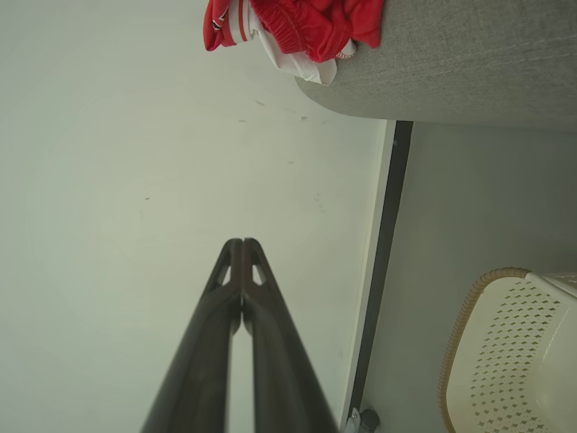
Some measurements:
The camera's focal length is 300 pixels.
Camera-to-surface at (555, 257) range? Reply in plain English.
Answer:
Close to 440 millimetres.
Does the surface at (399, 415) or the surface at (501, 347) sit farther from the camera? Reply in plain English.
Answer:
The surface at (399, 415) is deeper.
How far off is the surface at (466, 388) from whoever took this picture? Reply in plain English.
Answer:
The surface at (466, 388) sits about 449 millimetres away.
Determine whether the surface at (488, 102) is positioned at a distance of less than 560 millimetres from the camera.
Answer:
yes
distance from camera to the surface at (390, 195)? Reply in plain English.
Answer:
Close to 717 millimetres.
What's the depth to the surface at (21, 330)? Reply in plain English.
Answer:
625 millimetres or so.
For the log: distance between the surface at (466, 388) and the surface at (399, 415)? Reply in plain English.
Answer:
Roughly 447 millimetres in a straight line.
